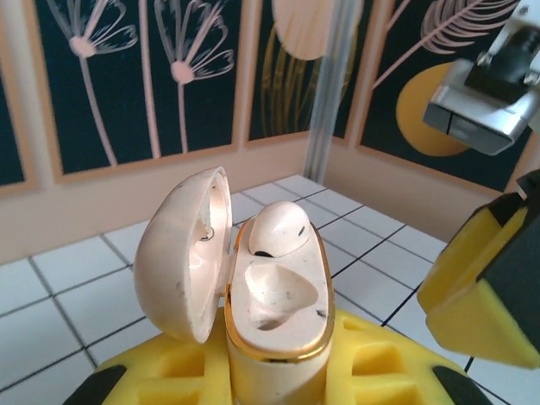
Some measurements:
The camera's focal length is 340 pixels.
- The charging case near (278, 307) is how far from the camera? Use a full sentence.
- Measured from the camera, the charging case near (278, 307) is 7.1cm away.
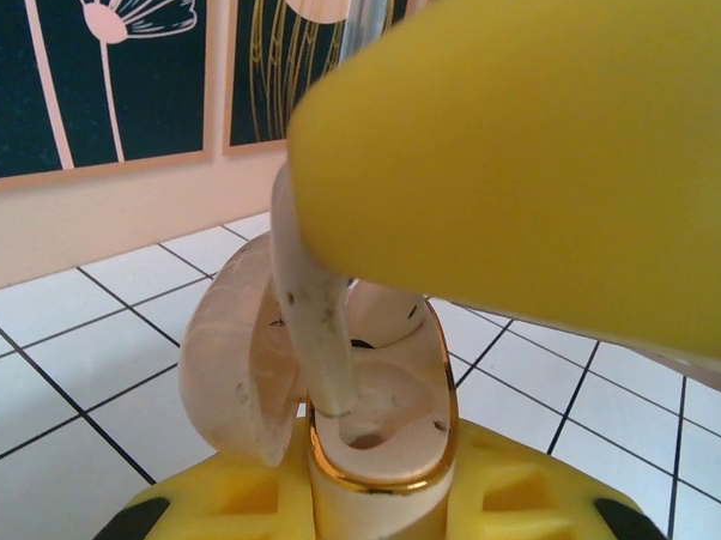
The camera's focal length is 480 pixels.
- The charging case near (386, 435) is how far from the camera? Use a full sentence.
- Measured from the camera, the charging case near (386, 435) is 6.8cm away.
